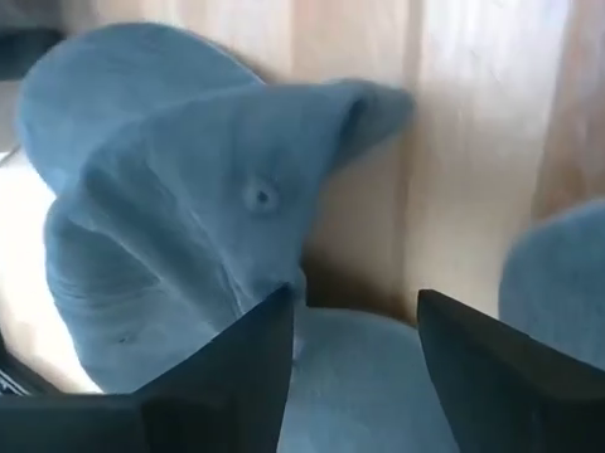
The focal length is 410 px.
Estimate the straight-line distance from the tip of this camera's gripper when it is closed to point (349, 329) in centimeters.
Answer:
6.2

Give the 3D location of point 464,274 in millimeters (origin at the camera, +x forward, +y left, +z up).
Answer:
(148, -59, -18)

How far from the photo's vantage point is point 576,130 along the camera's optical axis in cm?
11.4

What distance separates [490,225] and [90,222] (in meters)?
0.13

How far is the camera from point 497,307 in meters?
0.14

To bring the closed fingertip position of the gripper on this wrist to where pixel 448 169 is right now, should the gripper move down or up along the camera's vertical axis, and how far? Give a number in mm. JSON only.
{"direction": "up", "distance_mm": 40}

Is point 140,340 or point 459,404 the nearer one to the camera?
point 459,404

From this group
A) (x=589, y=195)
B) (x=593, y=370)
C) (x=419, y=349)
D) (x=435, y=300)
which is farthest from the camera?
(x=419, y=349)

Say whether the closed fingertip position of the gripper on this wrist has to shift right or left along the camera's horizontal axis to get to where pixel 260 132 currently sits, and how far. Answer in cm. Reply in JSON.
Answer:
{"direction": "left", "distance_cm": 2.5}

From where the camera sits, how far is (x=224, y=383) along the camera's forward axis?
6.0 cm

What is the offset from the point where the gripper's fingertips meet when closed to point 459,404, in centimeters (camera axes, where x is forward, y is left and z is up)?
(-2.9, -1.8, -1.5)

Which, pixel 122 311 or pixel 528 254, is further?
pixel 122 311

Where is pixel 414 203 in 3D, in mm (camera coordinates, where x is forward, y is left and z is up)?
(151, -41, 9)

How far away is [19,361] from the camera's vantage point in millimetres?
487

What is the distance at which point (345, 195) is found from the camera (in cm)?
16.7

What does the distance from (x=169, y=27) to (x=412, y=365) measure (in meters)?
0.18

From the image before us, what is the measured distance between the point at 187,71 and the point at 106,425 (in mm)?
169

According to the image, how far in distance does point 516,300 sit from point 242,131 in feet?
0.33

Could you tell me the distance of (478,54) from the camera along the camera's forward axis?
123mm

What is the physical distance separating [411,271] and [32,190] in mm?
326

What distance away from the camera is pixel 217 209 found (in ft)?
0.38

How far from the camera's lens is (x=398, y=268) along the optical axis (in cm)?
16.3

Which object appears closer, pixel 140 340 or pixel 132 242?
pixel 132 242

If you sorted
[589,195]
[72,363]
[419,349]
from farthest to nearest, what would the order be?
[72,363]
[419,349]
[589,195]

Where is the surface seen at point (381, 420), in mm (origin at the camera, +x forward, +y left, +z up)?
(156, -31, -75)

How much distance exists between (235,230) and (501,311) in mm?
91

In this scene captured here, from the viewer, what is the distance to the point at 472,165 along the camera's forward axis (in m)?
0.13
